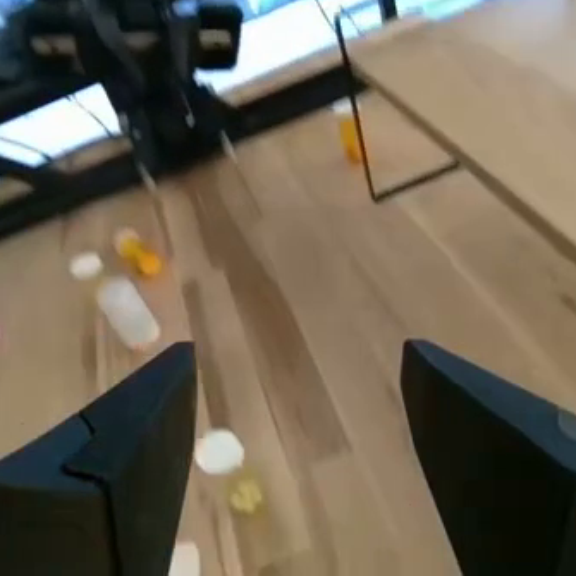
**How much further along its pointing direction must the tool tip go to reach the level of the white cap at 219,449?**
The along-axis distance from the fingertips to the white cap at 219,449 works out to 22.5 cm.

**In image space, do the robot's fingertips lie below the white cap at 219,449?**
No.

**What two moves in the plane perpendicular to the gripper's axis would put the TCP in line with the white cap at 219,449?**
Depth aside, aligning with the white cap at 219,449 needs a move of 3.6 cm left and 20.2 cm down.

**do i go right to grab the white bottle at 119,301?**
No

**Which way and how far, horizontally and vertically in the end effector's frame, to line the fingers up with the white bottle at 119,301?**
The alignment correction needed for the white bottle at 119,301 in the tool frame is 12.2 cm left and 13.1 cm down.

